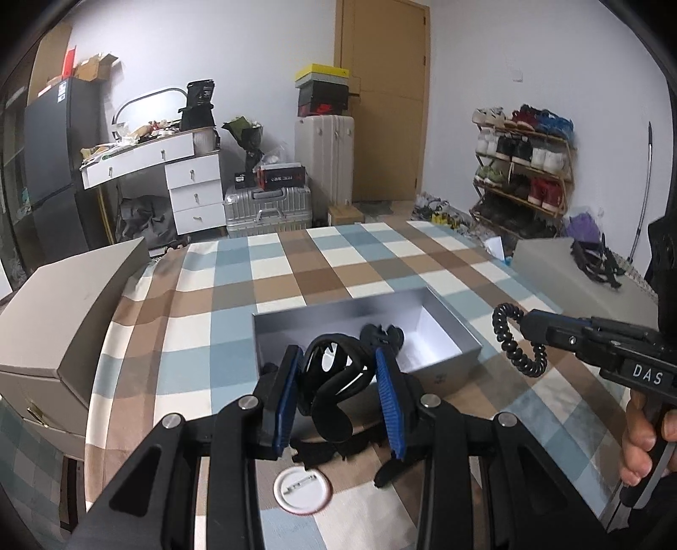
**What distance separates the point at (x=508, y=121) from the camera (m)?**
Its depth is about 1.015 m.

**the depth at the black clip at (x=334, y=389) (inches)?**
Roughly 4.3 in.

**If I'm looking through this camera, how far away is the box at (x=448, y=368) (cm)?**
Roughly 19.1 cm.

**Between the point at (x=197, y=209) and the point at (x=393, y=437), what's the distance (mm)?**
Close to 1660 mm.

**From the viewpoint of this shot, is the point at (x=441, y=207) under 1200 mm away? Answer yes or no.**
No

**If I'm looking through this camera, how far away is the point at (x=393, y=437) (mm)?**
Around 73 mm.

